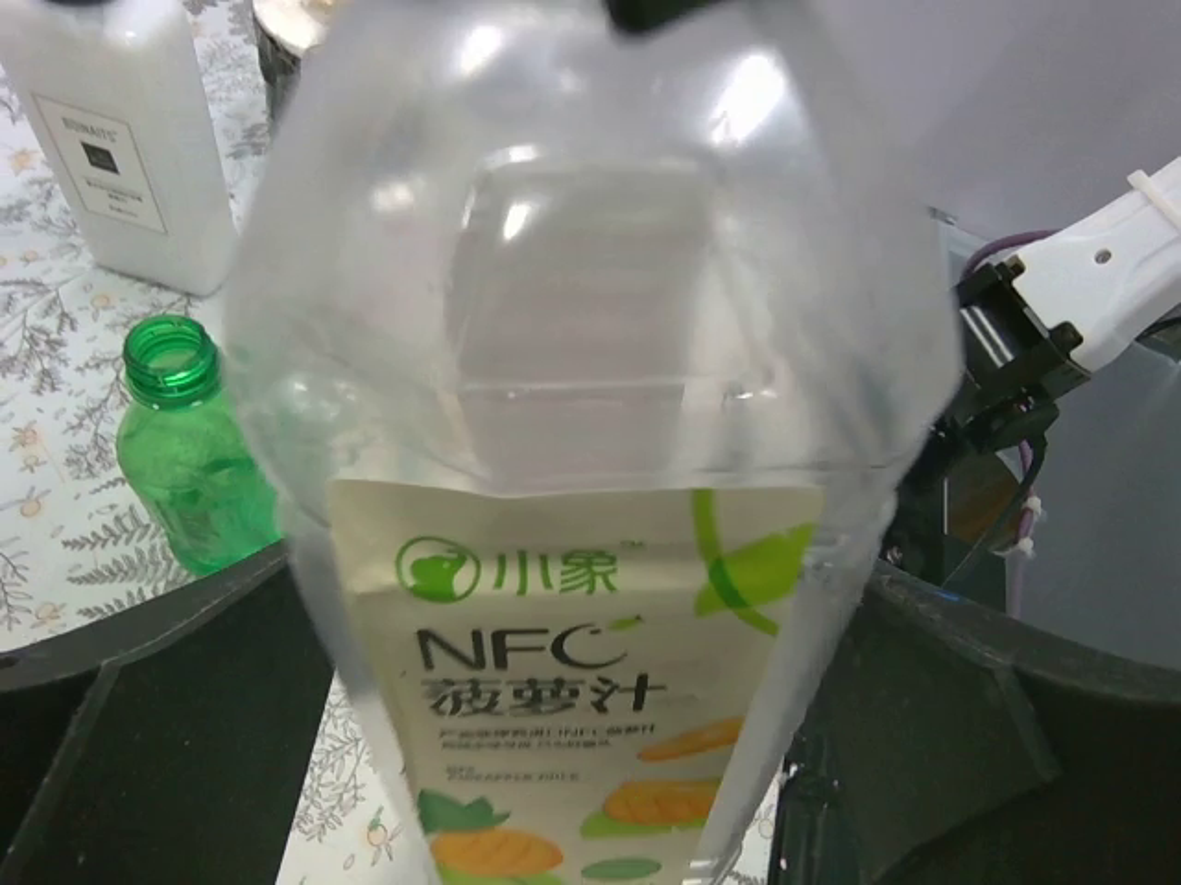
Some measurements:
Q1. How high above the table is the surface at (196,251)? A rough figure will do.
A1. Its height is 4 centimetres.

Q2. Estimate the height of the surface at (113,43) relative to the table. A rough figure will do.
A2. It's 16 centimetres up.

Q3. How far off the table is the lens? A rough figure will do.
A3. The camera is at 37 centimetres.

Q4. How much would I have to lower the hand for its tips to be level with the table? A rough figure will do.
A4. I'd estimate 23 centimetres.

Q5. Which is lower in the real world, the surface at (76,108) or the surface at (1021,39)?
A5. The surface at (76,108) is lower.

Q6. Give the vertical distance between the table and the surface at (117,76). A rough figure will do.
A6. It's 14 centimetres up.

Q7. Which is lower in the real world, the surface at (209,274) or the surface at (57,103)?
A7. It's the surface at (209,274).

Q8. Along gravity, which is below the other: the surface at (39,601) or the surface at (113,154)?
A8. The surface at (39,601) is lower.

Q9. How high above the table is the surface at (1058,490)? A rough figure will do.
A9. Its height is 0 centimetres.

